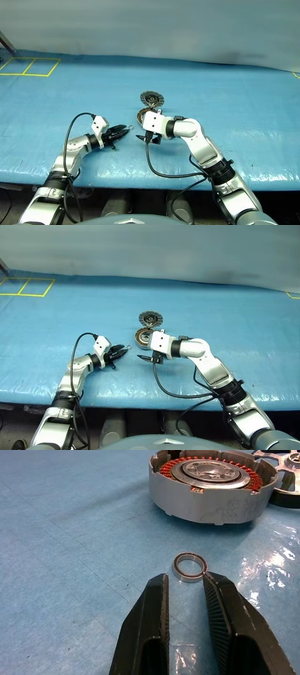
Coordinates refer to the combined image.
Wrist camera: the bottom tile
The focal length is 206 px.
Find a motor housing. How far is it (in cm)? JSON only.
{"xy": [208, 498], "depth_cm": 12.5}
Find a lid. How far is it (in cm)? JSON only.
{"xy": [299, 470], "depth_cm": 18.0}
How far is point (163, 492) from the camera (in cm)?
13.8
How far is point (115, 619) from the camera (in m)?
0.097
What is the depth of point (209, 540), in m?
0.143
